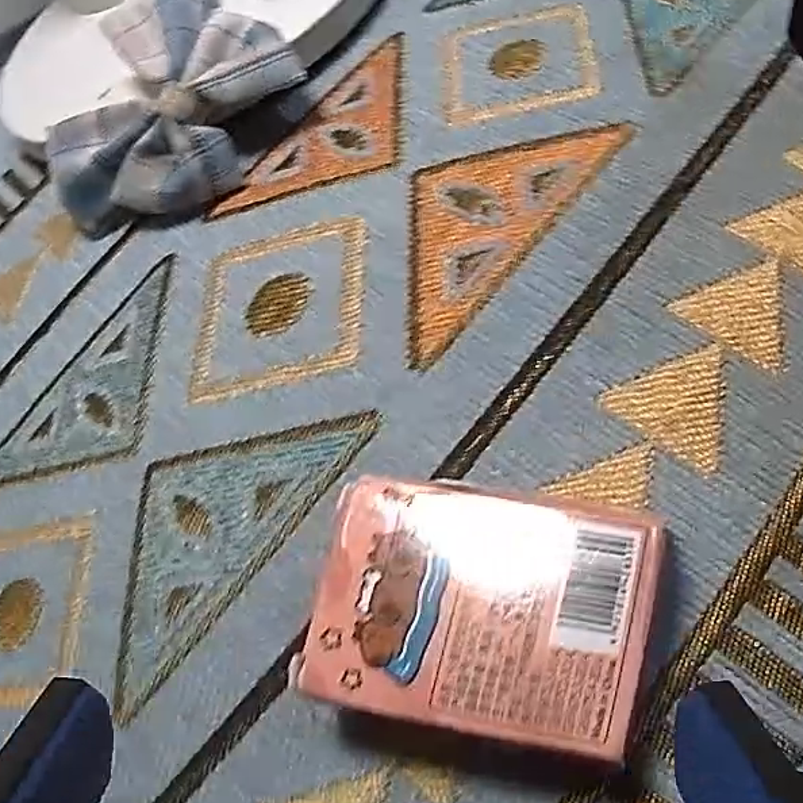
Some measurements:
To grasp the small pink carton, the gripper must open about 0.055 m.
Seen from the camera, the small pink carton lies at a depth of 0.133 m.
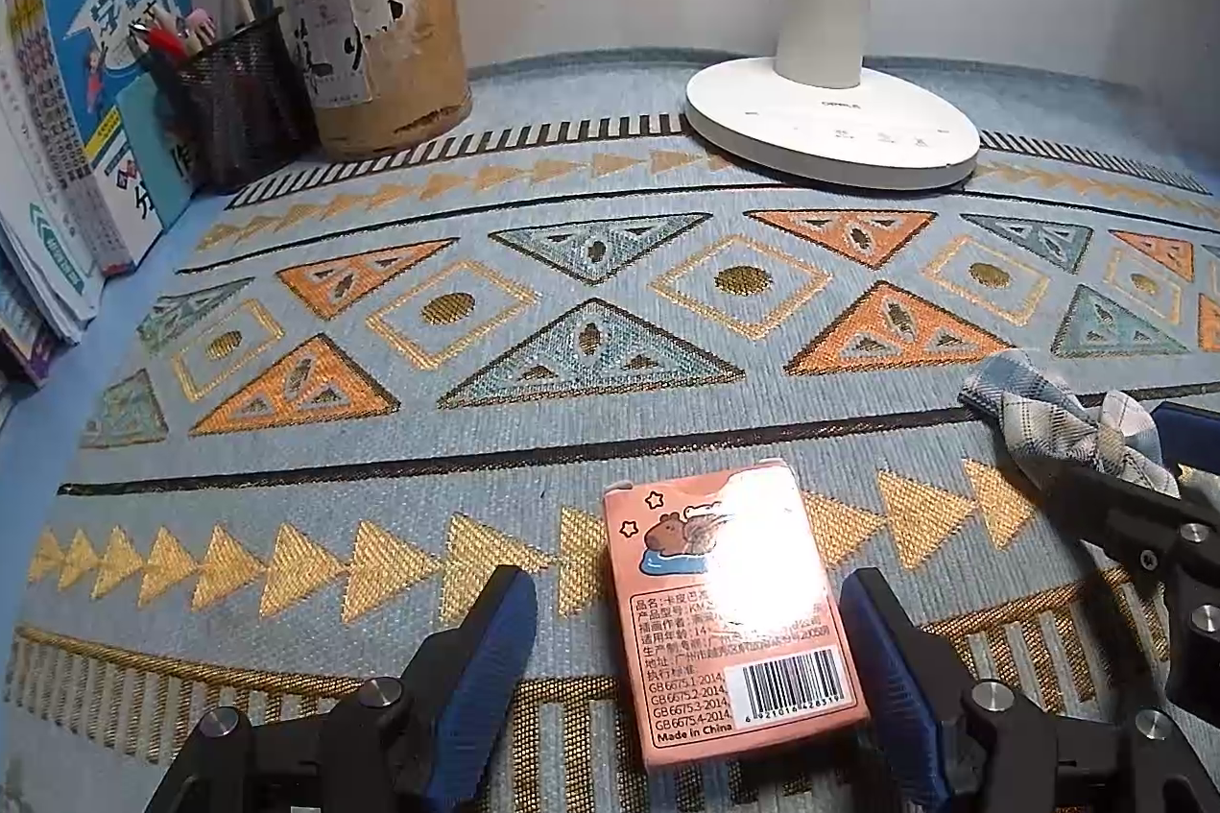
Seen from the camera, the small pink carton lies at a depth of 0.097 m.
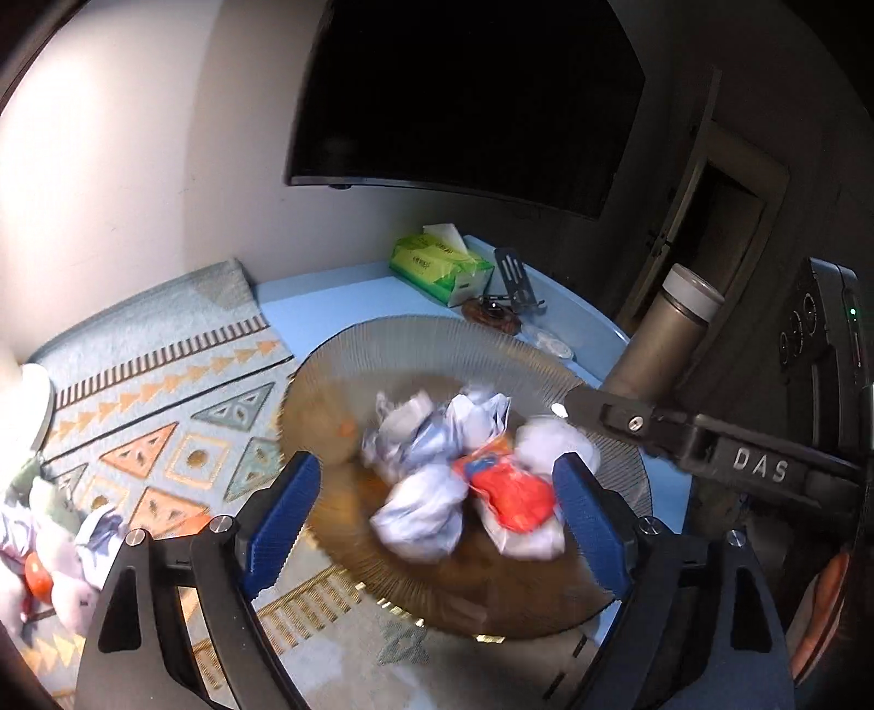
Seen from the camera, the ribbed brown bowl lies at a depth of 0.176 m.
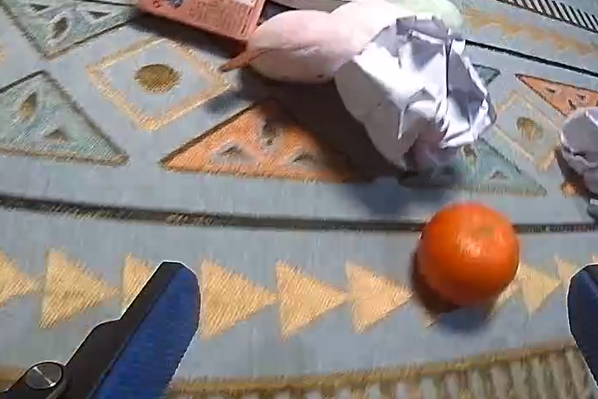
Seen from the camera, the orange lies at a depth of 0.177 m.
